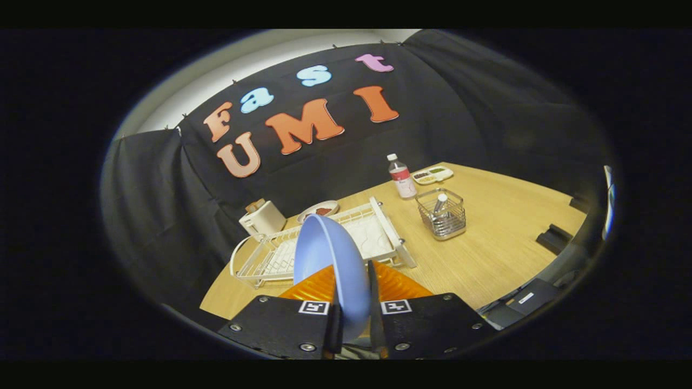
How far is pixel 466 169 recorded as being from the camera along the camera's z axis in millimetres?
595

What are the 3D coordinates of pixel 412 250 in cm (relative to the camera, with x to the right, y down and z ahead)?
(12.8, 11.3, 33.0)

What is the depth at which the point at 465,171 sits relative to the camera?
1.922ft

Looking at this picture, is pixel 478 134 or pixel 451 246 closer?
pixel 451 246

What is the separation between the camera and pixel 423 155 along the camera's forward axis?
81.0cm

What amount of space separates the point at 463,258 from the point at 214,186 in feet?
3.87

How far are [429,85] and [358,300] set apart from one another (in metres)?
1.03

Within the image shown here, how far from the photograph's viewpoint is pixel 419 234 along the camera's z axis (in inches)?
14.44

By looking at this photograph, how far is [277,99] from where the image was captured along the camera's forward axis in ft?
2.26

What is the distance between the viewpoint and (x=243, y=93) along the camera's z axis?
25.71 inches

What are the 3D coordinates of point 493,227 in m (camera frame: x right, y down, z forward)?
(0.296, 0.060, 0.269)

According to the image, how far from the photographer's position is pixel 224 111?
68.4cm

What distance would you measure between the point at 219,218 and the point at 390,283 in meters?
1.13

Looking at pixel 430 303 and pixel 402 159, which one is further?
pixel 402 159

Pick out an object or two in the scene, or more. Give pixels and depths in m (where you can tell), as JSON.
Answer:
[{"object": "wire basket", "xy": [441, 215]}, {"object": "blue plate", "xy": [350, 262], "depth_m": 0.108}, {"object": "white dish rack", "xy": [370, 234], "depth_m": 0.421}]

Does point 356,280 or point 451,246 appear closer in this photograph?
point 356,280

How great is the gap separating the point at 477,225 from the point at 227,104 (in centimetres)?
123.9

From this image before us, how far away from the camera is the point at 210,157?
0.78m
